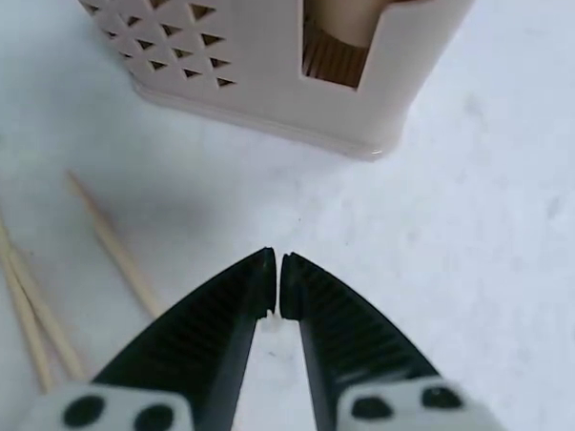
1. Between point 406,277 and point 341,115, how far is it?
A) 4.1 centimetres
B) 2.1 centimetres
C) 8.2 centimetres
C
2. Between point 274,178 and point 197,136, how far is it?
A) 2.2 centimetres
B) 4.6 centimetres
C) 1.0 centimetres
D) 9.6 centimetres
B
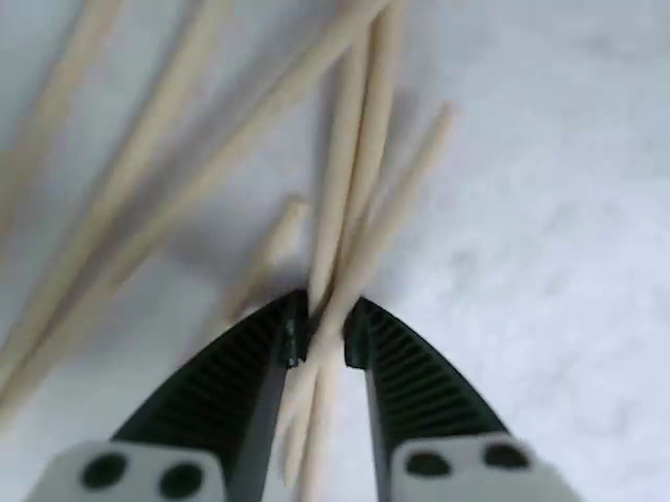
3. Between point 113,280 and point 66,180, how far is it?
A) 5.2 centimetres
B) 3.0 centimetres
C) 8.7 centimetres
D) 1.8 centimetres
B
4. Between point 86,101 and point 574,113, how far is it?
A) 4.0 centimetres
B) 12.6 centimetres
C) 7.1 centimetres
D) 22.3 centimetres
B
